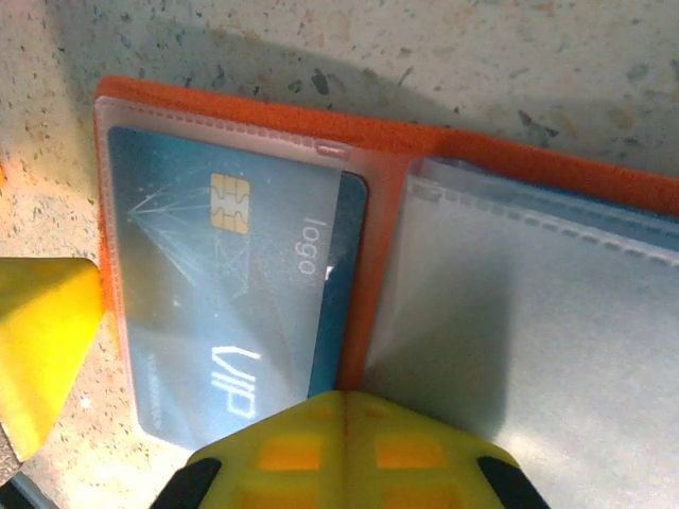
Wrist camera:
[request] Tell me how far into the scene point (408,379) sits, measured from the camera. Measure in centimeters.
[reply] 8.0 centimeters.
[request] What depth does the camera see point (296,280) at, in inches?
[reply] 3.2 inches.
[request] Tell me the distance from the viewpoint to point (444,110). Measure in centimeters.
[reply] 7.1 centimeters.
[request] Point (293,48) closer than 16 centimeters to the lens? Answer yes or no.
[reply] Yes.
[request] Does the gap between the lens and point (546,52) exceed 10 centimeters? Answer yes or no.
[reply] No.
